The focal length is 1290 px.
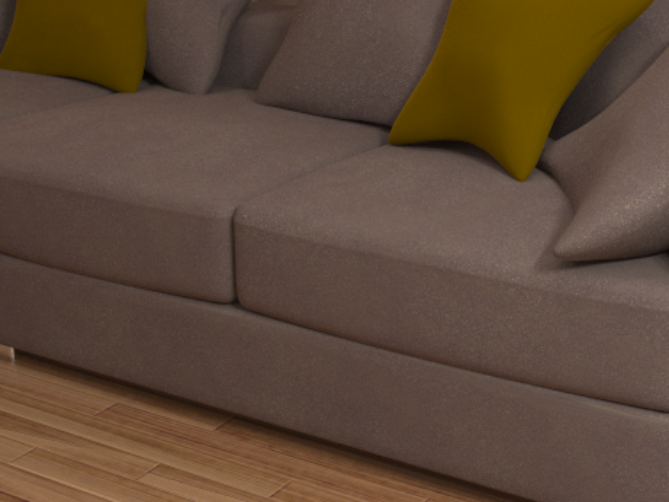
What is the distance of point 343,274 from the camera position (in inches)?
104

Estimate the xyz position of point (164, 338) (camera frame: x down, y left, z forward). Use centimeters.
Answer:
(20, 39, 300)

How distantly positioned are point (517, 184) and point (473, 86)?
27cm

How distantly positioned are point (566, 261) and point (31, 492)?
3.99 ft

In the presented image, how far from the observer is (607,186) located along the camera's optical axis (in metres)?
2.31

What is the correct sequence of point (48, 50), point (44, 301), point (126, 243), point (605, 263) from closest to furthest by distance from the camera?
point (605, 263) → point (126, 243) → point (44, 301) → point (48, 50)

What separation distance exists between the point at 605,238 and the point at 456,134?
2.62 feet

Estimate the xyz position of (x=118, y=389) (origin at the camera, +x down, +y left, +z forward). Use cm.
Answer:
(34, 52, 320)

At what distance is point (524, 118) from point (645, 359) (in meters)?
0.70

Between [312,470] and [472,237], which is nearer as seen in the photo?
[472,237]

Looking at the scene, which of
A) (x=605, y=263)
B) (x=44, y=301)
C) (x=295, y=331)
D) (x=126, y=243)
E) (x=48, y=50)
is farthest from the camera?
(x=48, y=50)

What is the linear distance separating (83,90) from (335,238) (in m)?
1.50

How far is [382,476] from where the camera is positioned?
109 inches

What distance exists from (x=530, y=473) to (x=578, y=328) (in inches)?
13.5

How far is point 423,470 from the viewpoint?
2.79 meters

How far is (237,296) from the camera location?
9.48ft

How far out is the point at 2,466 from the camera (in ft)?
9.39

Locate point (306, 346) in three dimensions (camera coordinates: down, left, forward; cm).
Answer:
(20, 6, 277)

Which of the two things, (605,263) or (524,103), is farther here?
(524,103)

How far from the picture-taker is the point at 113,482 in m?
2.78

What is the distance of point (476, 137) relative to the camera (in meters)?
2.93

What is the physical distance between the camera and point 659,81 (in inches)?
95.5
